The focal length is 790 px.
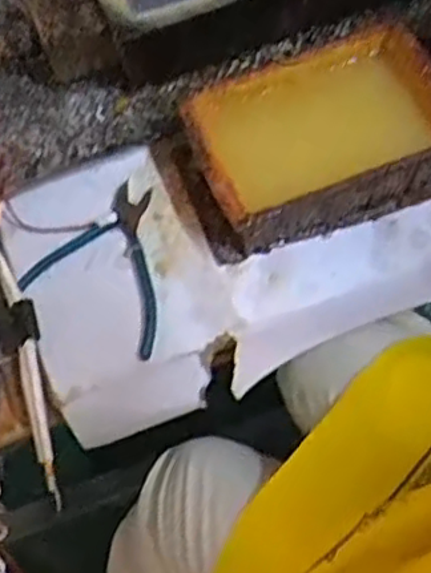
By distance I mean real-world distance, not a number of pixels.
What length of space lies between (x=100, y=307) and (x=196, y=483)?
0.19 meters

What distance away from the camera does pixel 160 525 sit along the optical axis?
67.3 cm

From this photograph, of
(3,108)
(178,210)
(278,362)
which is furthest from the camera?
(3,108)

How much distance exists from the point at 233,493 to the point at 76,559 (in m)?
0.56

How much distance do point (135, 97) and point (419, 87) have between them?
25.6 centimetres

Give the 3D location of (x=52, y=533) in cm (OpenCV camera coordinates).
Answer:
(-23.5, 35.6, 115.6)

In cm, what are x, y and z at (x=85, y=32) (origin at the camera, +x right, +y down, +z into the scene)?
(-11.2, -21.8, 66.8)

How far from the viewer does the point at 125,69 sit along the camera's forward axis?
713 mm

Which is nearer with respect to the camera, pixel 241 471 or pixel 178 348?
pixel 178 348

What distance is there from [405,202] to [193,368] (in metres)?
0.23

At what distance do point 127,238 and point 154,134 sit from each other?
0.324 feet

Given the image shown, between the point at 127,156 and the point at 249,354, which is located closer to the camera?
the point at 249,354

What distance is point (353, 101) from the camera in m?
0.64

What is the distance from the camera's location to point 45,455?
0.61 metres

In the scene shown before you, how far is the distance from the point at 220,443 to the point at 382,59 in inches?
14.62

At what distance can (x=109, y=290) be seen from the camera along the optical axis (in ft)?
2.12

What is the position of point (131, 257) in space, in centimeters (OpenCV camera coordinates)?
(-7.0, -2.4, 64.9)

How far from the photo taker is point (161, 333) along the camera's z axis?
62.2 cm

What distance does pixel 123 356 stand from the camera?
2.008 ft

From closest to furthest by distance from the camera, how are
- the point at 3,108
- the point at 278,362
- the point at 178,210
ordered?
1. the point at 278,362
2. the point at 178,210
3. the point at 3,108

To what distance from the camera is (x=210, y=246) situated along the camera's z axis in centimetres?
65.1

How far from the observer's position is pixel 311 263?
646 millimetres

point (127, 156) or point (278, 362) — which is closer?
point (278, 362)
